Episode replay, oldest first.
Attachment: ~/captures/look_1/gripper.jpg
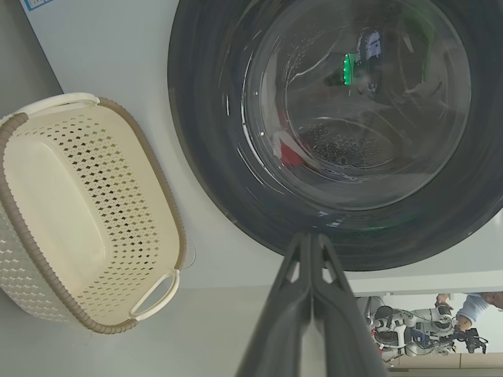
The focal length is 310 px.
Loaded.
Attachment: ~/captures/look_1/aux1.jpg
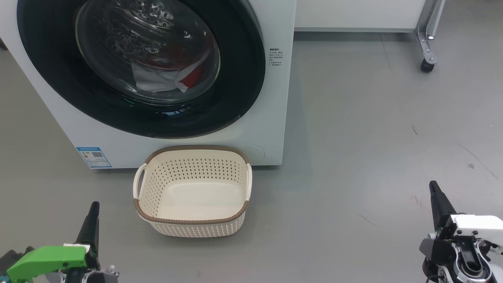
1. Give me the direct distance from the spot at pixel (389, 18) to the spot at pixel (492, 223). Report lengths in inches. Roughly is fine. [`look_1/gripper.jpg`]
13 inches
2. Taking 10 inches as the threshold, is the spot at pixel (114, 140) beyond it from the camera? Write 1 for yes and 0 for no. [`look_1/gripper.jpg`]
1
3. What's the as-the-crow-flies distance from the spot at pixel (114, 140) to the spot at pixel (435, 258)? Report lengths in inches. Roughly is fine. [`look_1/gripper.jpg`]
21 inches
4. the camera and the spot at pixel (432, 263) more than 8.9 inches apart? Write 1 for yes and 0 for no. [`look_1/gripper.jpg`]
1
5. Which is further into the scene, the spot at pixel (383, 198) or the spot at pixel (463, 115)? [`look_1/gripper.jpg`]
the spot at pixel (383, 198)
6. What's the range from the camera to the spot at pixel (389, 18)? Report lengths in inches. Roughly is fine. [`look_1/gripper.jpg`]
15 inches
